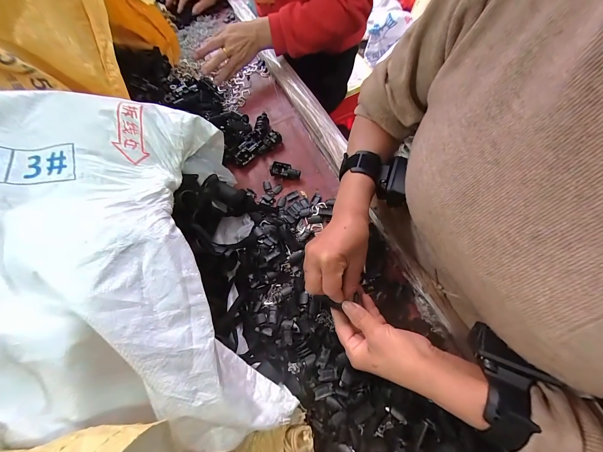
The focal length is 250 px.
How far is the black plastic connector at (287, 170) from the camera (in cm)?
45.8
